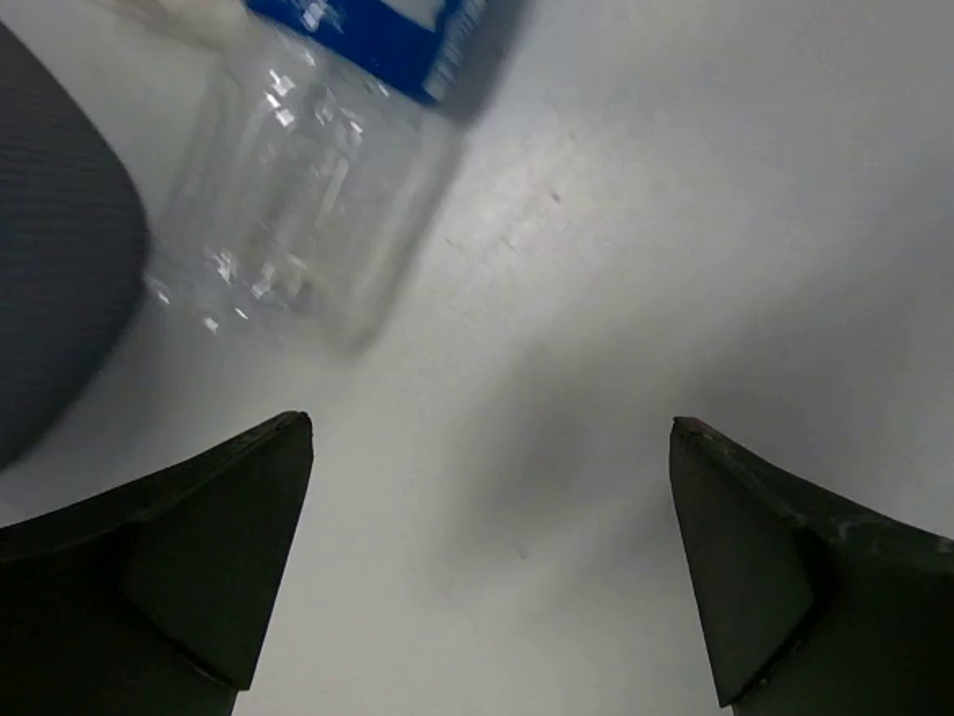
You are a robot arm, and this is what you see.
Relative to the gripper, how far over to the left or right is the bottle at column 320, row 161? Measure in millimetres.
left 67 millimetres
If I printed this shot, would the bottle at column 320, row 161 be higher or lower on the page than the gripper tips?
higher
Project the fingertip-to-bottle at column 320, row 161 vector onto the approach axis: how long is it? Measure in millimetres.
approximately 128 millimetres
